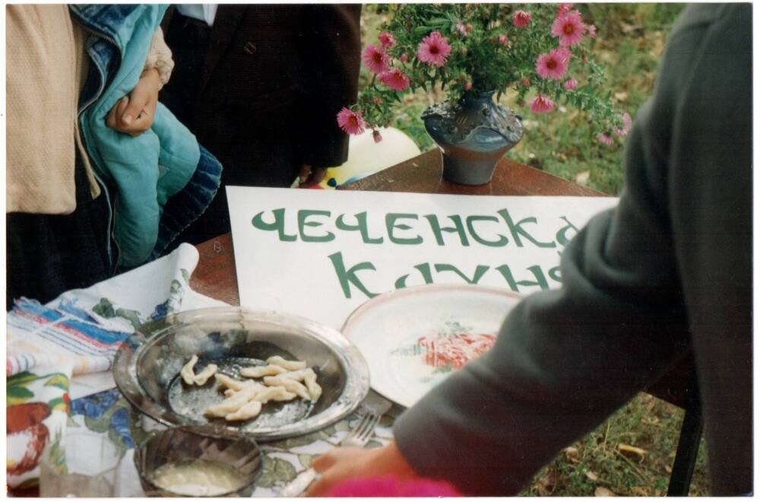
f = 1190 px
The silver tray @ 234,353 is how far from the camera? Report lengths in feet.
5.0ft
Compare the depth of the dark glazed vase @ 472,136 and the dough piece @ 232,402; which is closer to the camera?
The dough piece
For this image, determine the depth of the metal fork @ 349,440. Report lengths in feet.
4.7ft
camera to the white plate @ 425,335 distance pls
Report lengths in feet.
5.2ft
What distance separates the point at 384,180 from the camera? Report lengths in feet.
6.3ft
